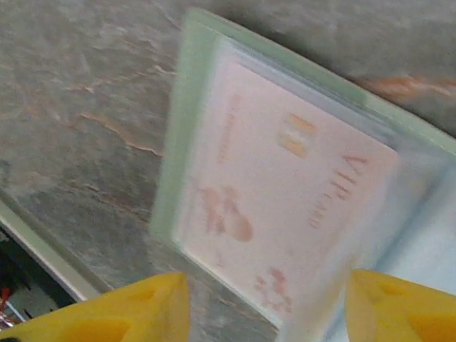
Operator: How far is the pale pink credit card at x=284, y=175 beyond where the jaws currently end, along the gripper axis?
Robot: Approximately 0.037 metres.
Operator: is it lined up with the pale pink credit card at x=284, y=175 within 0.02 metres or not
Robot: yep
